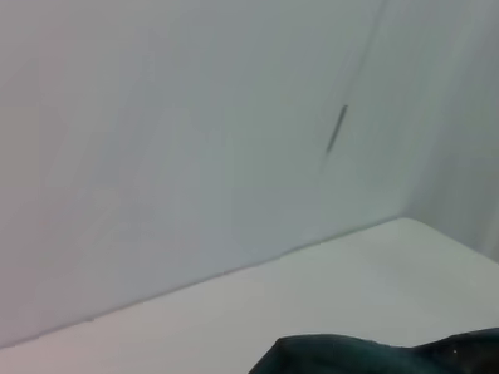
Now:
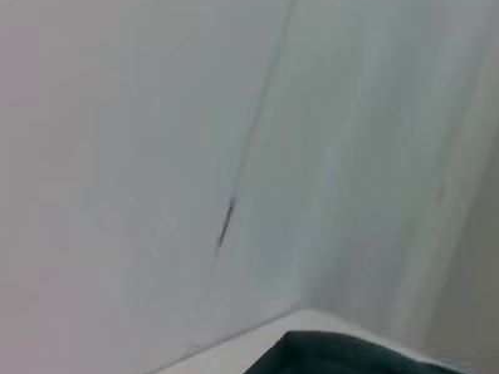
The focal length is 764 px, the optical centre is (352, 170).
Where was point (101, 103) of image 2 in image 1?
out of view
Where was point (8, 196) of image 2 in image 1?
[136, 65]
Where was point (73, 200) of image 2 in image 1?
[194, 76]
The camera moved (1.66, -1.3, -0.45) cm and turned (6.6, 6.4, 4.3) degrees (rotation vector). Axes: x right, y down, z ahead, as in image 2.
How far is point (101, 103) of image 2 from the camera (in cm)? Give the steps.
In image 1: out of view, so can't triangulate
Depth by eye ≈ 44.5 cm
